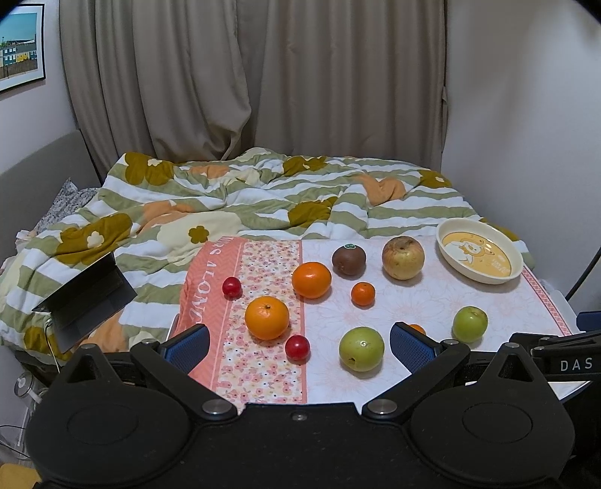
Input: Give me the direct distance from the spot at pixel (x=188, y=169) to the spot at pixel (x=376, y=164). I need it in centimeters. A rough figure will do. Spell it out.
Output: ninety-three centimetres
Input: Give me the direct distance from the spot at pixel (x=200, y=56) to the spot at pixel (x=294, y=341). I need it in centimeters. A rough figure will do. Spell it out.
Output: one hundred forty centimetres
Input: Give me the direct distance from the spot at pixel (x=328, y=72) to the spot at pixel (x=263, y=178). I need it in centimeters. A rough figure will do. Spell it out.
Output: seventy-two centimetres
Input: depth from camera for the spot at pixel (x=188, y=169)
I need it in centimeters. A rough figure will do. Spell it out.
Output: one hundred ten centimetres
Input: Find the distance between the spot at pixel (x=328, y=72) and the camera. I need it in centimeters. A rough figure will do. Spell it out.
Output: one hundred twenty-six centimetres
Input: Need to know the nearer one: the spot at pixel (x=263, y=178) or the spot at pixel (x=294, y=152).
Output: the spot at pixel (x=263, y=178)
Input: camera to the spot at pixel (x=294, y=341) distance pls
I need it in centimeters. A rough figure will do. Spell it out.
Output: thirty-four centimetres
